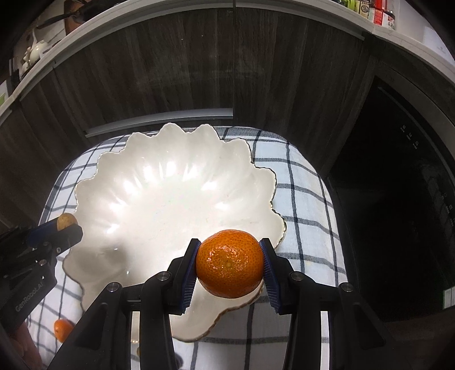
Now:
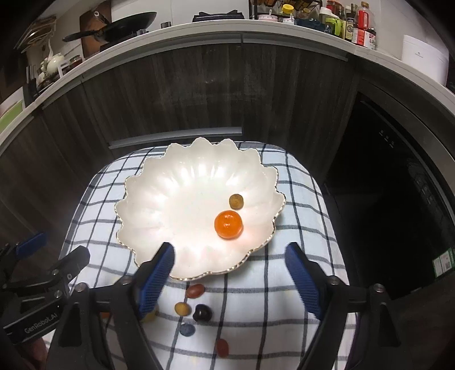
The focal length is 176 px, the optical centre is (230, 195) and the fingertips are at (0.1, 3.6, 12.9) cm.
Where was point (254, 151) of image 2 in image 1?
[241, 142]
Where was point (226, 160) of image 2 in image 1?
[203, 154]
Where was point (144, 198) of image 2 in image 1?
[98, 206]
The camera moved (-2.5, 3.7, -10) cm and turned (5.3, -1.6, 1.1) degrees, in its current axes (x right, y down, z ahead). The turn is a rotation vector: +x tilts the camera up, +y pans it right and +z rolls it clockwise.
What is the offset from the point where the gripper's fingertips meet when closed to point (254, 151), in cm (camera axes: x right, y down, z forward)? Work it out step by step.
In image 1: (241, 142)
Lens distortion: small
Without the rotation = (241, 142) rotated by (-5.3, 1.6, -1.1) degrees = (245, 159)
Disparity in x = 245 - 254 = -9 px, too small to triangulate
Depth by eye ≈ 32.7 cm
Right of the camera ≈ 4.6 cm
Down from the camera ≈ -8.5 cm
From the fingertips = (right, down, depth) - fingertips = (4.6, -8.5, 32.7) - (0.1, 3.6, 12.9) = (4.5, -12.1, 19.8) cm
Between the fingers? no
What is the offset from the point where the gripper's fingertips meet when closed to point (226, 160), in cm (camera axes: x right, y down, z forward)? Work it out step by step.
In image 1: (203, 154)
Lens distortion: small
Without the rotation = (203, 154) rotated by (-5.3, 1.6, -1.1) degrees = (208, 171)
Disparity in x = 208 - 226 = -18 px
Pixels from centre = 208 - 230 = -22 px
Depth = (focal length × move right - pixels from centre × move ahead) / disparity = (176 × (-2.5) - (-22) × (-10)) / (-18) = (-440 - 220) / (-18) = -660 / (-18) = 36.7 cm
Right of the camera ≈ -0.8 cm
Down from the camera ≈ -7.5 cm
From the fingertips = (right, down, depth) - fingertips = (-0.8, -7.5, 36.7) - (0.1, 3.6, 12.9) = (-0.9, -11.1, 23.8) cm
Between the fingers? no
